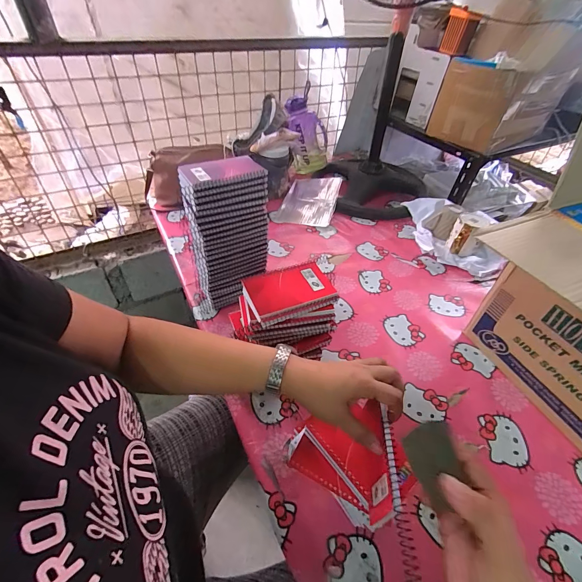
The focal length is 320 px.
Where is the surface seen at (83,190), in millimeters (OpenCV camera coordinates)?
(-634, -309, 965)

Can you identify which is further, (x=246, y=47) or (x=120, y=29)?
(x=120, y=29)

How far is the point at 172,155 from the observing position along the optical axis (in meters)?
0.897

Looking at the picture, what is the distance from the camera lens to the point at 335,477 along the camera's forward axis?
38.9 centimetres

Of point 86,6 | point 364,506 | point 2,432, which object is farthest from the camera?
point 86,6

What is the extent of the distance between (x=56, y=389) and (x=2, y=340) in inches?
2.01

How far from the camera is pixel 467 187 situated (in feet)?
3.396

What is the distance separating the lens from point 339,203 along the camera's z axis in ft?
3.349

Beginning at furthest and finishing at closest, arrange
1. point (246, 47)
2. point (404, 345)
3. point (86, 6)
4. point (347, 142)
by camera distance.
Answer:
point (347, 142), point (86, 6), point (246, 47), point (404, 345)

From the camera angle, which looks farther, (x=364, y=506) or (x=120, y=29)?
(x=120, y=29)

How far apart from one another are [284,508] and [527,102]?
4.119 ft

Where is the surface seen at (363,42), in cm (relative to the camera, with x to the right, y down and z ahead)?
(25.3, -87.2, 110.7)

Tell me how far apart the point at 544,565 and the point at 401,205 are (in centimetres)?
88.2

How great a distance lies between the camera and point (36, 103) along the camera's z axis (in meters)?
0.791

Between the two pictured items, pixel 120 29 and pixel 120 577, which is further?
pixel 120 29

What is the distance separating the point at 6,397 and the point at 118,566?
13.0 cm

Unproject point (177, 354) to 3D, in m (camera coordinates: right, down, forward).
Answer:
(-0.132, 0.074, 0.366)

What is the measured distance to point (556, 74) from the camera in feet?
3.018

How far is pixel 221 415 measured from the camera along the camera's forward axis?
0.569 m

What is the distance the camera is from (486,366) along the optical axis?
610 mm

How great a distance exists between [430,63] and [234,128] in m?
0.679

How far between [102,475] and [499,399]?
0.610 meters

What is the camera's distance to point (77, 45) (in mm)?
756
